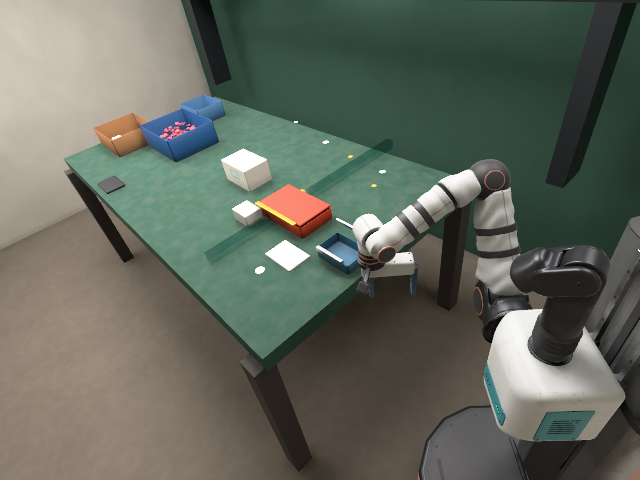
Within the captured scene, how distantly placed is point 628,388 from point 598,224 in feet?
3.840

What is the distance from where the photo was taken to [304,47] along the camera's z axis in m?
2.292

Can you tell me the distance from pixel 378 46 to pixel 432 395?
5.411 ft

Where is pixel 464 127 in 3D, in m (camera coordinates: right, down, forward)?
(0.677, -0.527, 1.791)

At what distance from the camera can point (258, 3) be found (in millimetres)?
2385

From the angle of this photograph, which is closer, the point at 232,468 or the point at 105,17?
the point at 232,468

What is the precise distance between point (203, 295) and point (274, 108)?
2.055m

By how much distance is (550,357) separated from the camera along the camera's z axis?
64.0 centimetres

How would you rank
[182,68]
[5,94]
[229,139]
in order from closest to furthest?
[229,139]
[5,94]
[182,68]

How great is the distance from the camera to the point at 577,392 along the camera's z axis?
60.7cm

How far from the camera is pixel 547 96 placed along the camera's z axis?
146.2 cm

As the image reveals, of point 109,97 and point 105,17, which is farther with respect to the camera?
point 109,97

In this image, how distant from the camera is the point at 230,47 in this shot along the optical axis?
287.2 cm

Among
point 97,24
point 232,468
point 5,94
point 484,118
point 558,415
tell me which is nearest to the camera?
point 558,415

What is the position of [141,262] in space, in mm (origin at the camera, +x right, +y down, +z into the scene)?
(-1180, 149, 2529)

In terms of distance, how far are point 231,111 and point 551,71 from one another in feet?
5.523

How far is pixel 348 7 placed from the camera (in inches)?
75.26

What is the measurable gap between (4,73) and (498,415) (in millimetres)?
3308

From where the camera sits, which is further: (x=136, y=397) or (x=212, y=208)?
(x=136, y=397)

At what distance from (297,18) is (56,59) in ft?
5.763

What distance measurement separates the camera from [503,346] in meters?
0.712

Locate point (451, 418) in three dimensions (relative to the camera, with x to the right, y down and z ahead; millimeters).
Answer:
(440, 598, 1281)

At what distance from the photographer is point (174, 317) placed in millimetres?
2119
